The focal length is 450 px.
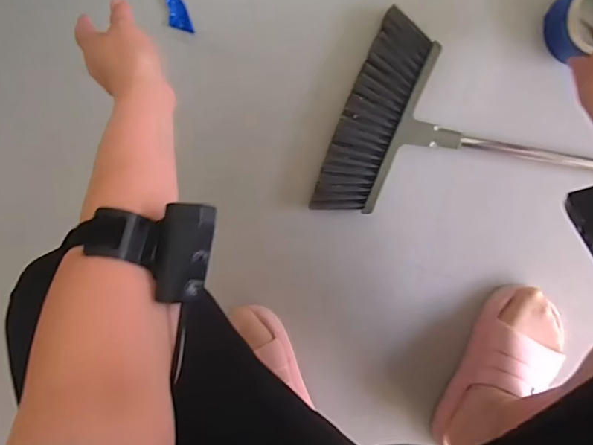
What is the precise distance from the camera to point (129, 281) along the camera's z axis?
0.302 m

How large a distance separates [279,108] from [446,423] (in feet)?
1.718

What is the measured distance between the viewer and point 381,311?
26.54 inches

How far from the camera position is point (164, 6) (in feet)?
2.015

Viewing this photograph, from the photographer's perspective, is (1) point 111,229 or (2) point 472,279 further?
(2) point 472,279

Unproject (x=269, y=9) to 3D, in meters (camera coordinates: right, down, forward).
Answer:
(-0.039, -0.312, 0.634)

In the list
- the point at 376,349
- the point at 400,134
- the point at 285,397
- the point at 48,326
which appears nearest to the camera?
the point at 48,326

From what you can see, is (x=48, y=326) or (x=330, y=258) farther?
(x=330, y=258)

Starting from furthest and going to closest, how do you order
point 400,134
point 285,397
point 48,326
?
1. point 400,134
2. point 285,397
3. point 48,326

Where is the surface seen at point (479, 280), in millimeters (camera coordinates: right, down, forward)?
(258, 81, 674)

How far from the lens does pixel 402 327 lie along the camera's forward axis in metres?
0.679

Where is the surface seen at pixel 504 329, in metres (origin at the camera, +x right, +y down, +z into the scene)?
(0.277, 0.141, 0.642)

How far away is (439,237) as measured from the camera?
657mm

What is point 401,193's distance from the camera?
0.639 m

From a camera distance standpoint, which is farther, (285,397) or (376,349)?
(376,349)

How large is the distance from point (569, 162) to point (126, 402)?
1.960 ft

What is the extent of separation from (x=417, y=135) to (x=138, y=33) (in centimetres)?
39.2

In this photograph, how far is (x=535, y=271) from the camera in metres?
0.663

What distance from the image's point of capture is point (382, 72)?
600mm

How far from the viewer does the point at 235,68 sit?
0.643m

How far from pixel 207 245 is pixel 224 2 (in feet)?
1.504

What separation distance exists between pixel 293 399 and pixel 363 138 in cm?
34.1

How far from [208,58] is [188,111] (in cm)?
8.4
